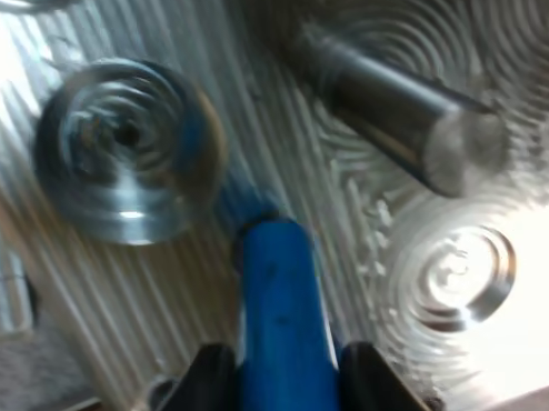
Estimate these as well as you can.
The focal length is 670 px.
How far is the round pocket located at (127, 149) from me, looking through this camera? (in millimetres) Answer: ~150 millimetres
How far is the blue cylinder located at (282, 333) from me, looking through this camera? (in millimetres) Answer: ~104 millimetres
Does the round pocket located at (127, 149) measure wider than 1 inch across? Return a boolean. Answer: True
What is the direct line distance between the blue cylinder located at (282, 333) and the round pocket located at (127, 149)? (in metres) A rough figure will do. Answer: ~0.06 metres
